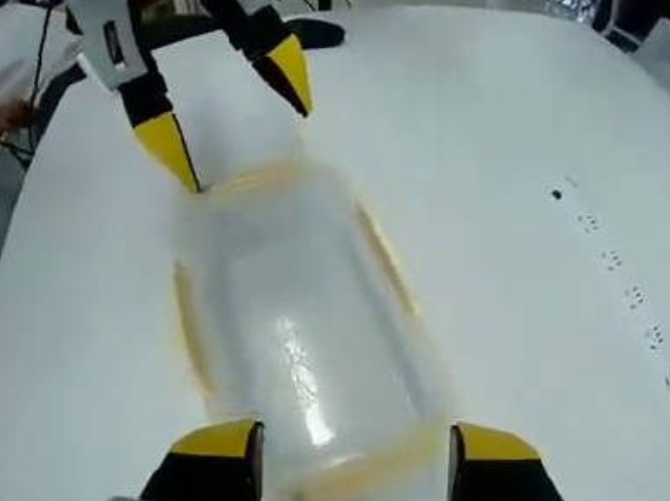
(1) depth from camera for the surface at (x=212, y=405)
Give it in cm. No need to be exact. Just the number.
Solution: 21
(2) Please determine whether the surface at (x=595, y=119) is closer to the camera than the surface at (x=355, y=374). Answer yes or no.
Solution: no
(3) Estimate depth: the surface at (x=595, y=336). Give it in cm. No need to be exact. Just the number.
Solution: 23
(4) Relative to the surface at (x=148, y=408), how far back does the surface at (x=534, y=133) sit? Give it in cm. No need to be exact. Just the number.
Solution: 15
